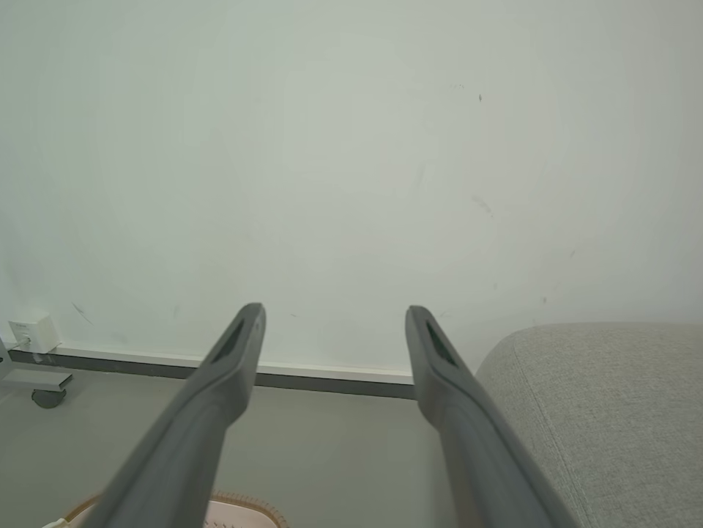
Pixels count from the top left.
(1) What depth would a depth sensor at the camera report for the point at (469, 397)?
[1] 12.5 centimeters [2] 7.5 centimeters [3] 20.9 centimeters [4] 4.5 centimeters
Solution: [2] 7.5 centimeters
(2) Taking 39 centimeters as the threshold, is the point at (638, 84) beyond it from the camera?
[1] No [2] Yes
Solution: [2] Yes
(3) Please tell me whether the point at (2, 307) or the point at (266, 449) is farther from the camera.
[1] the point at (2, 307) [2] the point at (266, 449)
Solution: [1] the point at (2, 307)
